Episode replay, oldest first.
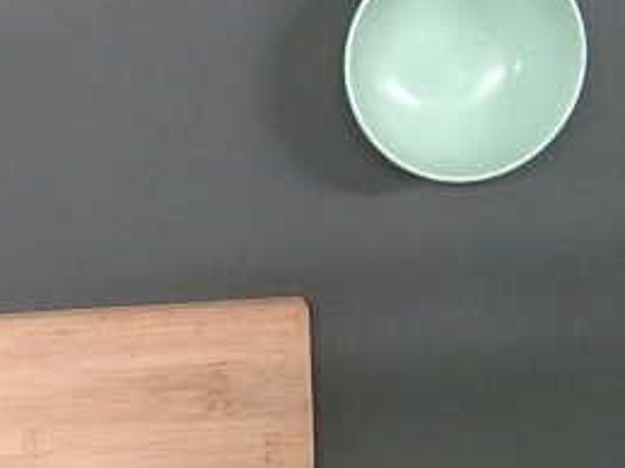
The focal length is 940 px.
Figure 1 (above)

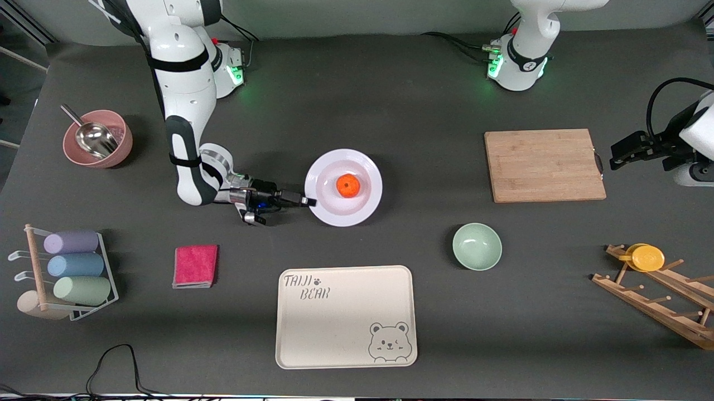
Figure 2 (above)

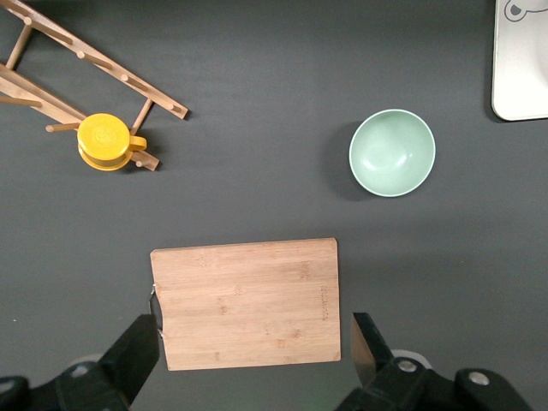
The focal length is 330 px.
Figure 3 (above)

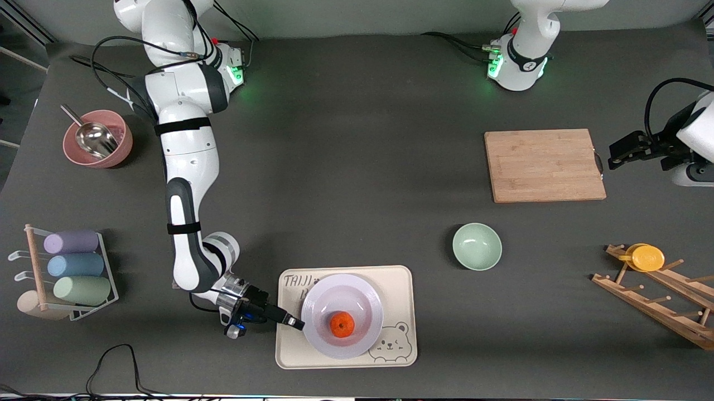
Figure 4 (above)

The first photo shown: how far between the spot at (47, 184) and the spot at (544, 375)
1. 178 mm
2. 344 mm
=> 2
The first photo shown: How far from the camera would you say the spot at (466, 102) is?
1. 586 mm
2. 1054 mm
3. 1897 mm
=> 1
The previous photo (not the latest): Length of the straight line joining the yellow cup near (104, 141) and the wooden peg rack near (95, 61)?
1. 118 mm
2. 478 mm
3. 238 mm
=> 1
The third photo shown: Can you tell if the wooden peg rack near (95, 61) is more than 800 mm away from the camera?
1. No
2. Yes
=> 1
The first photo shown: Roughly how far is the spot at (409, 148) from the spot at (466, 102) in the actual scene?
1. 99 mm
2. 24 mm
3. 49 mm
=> 3
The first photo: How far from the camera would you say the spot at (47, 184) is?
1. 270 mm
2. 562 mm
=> 2
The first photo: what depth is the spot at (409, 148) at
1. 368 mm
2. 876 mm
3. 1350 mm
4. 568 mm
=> 4
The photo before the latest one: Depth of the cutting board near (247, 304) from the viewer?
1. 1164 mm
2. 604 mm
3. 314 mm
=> 2
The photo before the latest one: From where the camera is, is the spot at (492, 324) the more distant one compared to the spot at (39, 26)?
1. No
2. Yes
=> 2
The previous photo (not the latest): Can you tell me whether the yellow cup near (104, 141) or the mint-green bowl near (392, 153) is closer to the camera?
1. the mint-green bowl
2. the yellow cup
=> 2
